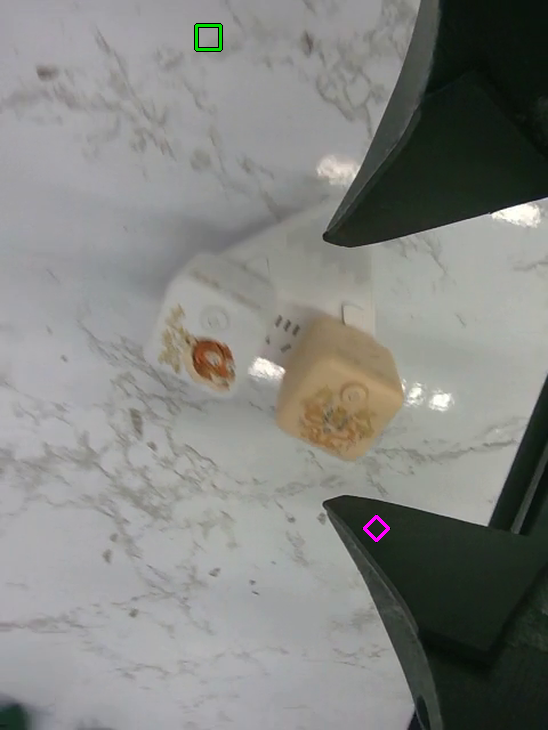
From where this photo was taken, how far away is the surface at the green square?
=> about 27.2 centimeters
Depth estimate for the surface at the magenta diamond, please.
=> about 12.1 centimeters
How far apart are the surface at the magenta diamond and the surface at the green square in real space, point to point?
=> about 29.8 centimeters
